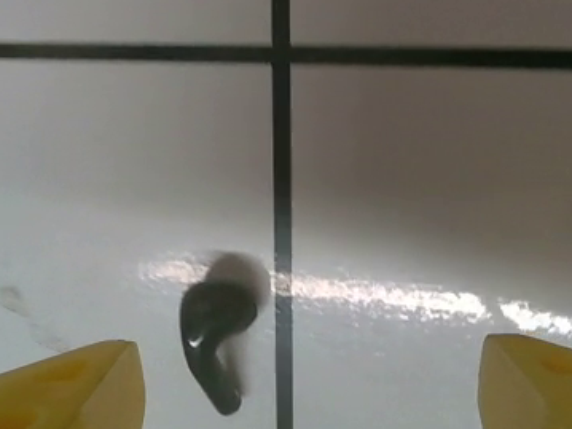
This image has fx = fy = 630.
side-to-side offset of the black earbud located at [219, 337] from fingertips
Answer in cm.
left by 1.9
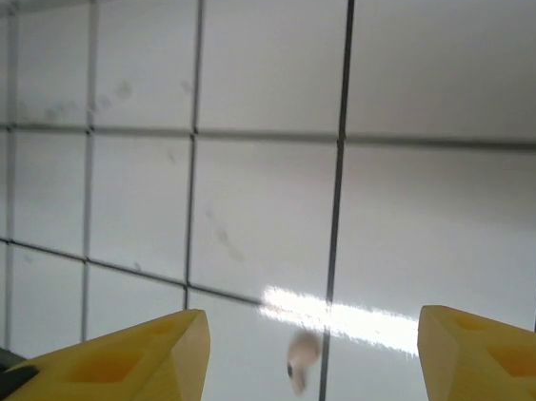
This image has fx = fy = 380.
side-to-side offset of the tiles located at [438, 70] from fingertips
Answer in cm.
right by 6.2
